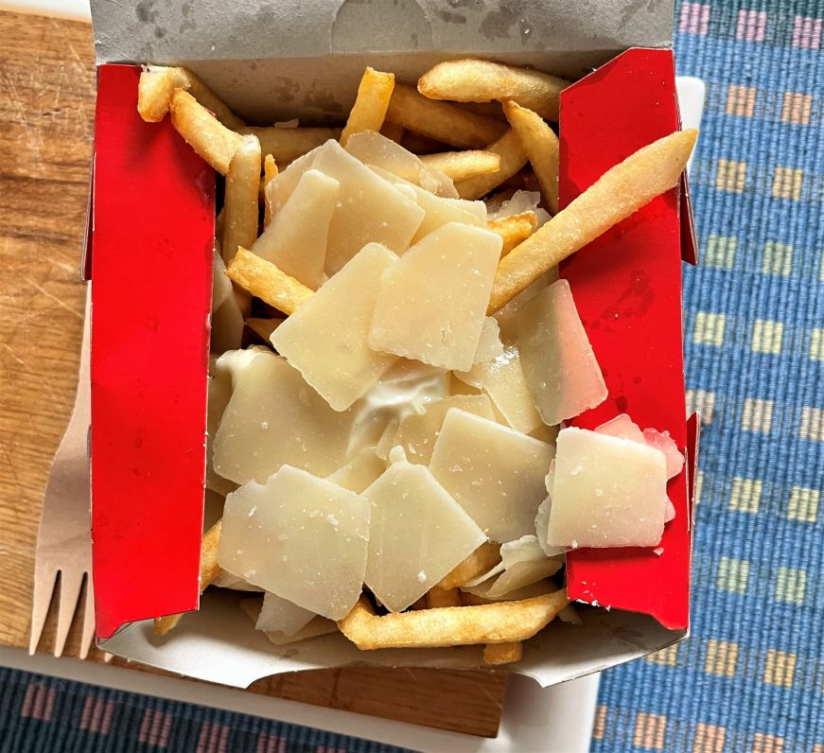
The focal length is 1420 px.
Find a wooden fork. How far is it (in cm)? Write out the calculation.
Location: (68, 524)
Opposite edges: (57, 655), (88, 283)
Apparent size = √((88 - 57)² + (655 - 283)²) = 373 px
True size ≈ 9.9 cm
Distance = focal length × true size / apparent size = 1420 × 9.9 / 373 = 37.7 cm
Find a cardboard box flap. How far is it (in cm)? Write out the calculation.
Location: (630, 314)
Opposite edges: (621, 59), (644, 612)
Apparent size = √((644 - 621)² + (612 - 59)²) = 553 px
True size ≈ 12.5 cm
Distance = focal length × true size / apparent size = 1420 × 12.5 / 553 = 32.1 cm
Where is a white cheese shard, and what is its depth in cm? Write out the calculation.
Location: (340, 332)
Opposite edges: (319, 393), (366, 245)
Apparent size = √((366 - 319)² + (393 - 245)²) = 155 px
True size ≈ 3.5 cm
Distance = focal length × true size / apparent size = 1420 × 3.5 / 155 = 32.1 cm
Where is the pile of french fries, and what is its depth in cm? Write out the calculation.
Location: (479, 164)
Opposite edges: (403, 83), (441, 646)
Apparent size = √((441 - 403)² + (646 - 83)²) = 564 px
True size ≈ 12.8 cm
Distance = focal length × true size / apparent size = 1420 × 12.8 / 564 = 32.2 cm
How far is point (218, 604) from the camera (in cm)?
34.5
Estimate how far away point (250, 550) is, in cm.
32.1
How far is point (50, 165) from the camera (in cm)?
38.7
